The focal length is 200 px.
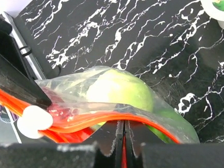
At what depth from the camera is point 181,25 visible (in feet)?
1.365

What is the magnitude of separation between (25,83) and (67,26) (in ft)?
1.478

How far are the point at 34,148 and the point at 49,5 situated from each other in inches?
24.88

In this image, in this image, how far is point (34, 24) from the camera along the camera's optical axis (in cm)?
59.8

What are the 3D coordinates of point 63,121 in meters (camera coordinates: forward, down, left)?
(0.116, 0.021, 0.027)

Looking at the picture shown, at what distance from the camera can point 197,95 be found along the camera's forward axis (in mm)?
365

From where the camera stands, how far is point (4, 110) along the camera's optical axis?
0.547 meters

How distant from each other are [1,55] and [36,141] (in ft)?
1.191

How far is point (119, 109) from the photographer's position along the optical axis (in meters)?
0.126

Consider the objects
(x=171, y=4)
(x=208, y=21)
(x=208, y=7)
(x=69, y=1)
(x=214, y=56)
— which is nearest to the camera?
(x=208, y=7)

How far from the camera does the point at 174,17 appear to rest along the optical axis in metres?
0.428

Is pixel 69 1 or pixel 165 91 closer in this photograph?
pixel 165 91

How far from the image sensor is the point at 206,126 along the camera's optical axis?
1.131ft

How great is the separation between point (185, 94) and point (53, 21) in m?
0.408

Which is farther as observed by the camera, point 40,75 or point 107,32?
point 40,75

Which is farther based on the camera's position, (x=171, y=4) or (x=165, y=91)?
(x=171, y=4)

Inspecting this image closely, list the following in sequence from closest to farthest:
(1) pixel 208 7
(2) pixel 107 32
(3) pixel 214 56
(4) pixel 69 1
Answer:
(1) pixel 208 7 < (3) pixel 214 56 < (2) pixel 107 32 < (4) pixel 69 1

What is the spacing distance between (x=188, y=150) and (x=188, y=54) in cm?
39.2

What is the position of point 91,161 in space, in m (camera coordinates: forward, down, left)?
(0.040, 0.015, 0.004)

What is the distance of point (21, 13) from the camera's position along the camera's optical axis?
0.640 metres

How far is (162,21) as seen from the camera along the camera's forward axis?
0.437m

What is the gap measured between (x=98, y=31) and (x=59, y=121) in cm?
41.0

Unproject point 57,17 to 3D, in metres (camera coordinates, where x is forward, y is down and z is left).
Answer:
(0.570, -0.183, 0.151)
